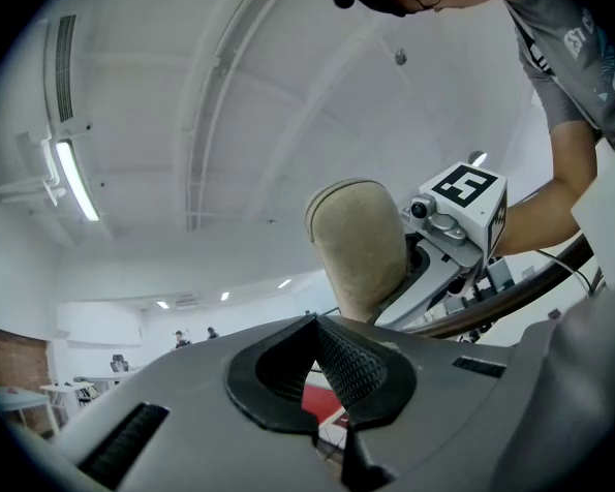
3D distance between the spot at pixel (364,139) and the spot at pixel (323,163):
3 feet
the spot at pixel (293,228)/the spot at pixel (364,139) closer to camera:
The spot at pixel (364,139)
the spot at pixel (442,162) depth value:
12 feet
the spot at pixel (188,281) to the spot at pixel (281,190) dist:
9 feet
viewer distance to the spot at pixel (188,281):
9 feet
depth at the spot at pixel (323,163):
10 feet
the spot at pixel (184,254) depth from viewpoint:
9 feet
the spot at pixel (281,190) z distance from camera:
11 feet
